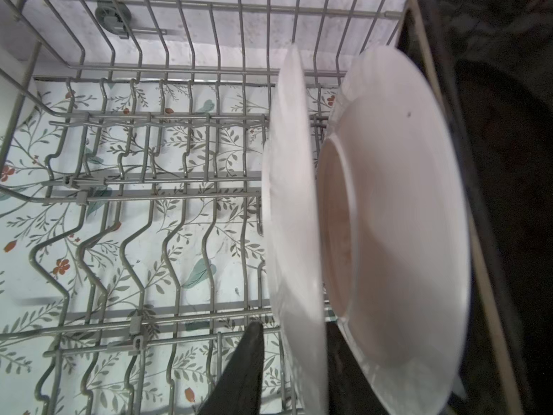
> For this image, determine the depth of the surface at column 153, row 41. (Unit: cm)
27.8
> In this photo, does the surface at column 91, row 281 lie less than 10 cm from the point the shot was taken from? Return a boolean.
False
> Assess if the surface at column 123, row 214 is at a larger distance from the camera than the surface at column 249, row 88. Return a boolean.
False
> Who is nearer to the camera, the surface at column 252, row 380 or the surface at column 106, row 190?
surface at column 252, row 380
